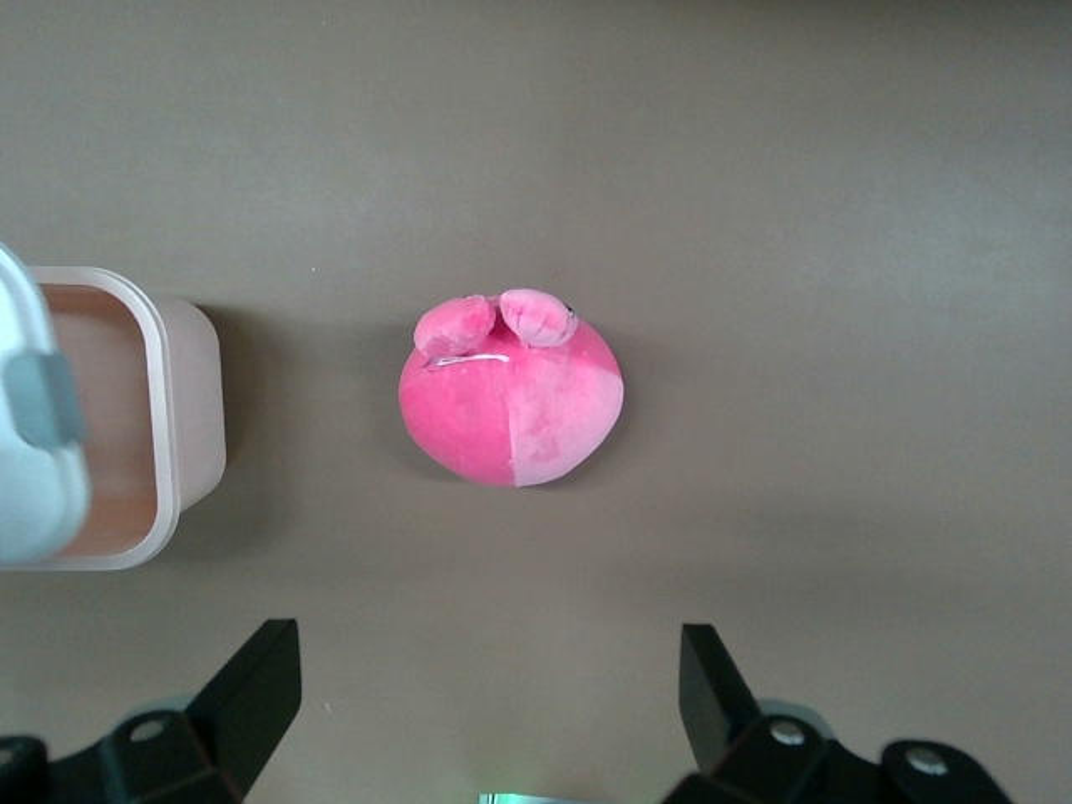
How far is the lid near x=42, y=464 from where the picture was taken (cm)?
41.4 centimetres
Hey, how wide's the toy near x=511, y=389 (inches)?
7.3 inches
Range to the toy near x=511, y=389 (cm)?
48.3 centimetres
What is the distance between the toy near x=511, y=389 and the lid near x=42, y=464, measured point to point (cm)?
31.2 centimetres
